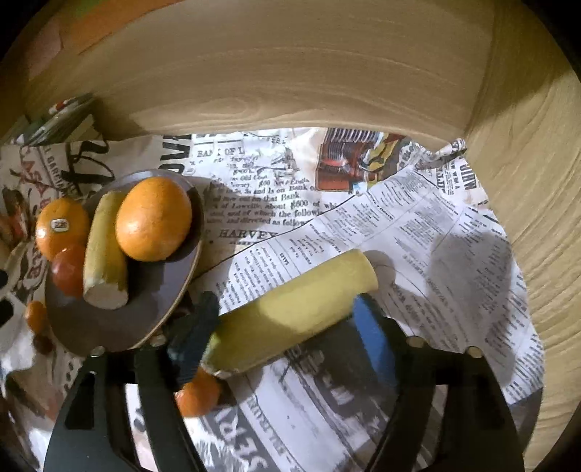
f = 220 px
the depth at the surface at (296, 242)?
17.2 cm

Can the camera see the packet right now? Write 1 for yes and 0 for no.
0

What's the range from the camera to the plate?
12.5 cm

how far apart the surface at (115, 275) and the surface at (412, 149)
31.4 cm

